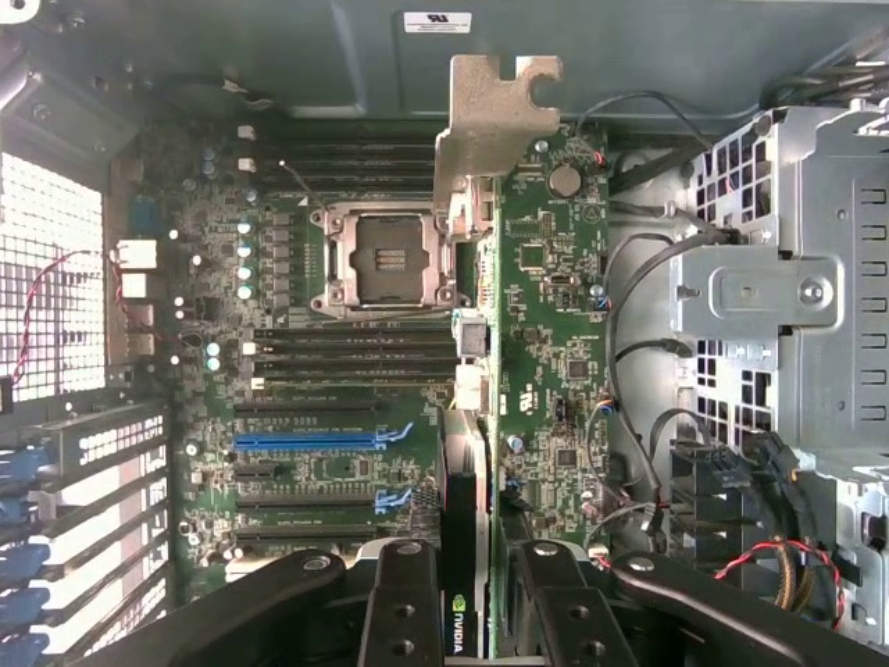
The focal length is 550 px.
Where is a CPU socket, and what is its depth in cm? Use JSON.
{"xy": [386, 257], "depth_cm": 35.2}
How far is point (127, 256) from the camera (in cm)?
32.0
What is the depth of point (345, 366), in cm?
35.1
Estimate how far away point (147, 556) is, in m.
0.322
